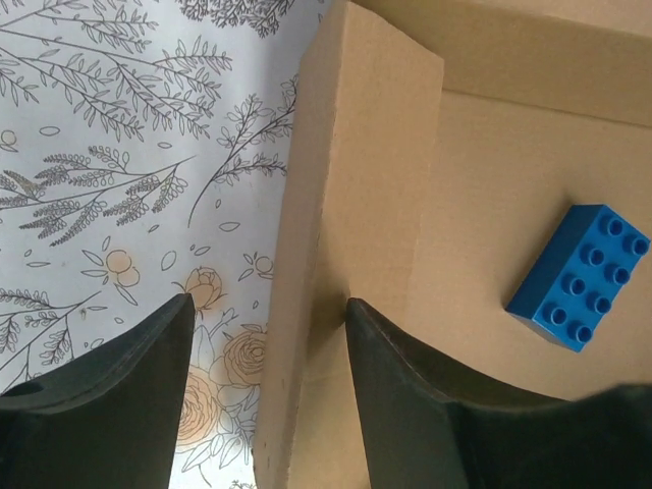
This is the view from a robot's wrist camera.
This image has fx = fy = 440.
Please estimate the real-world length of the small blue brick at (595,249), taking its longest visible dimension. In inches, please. 2.6
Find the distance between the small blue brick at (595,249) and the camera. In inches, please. 7.9
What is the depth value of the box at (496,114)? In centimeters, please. 21.0
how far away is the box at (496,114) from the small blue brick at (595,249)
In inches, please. 3.1
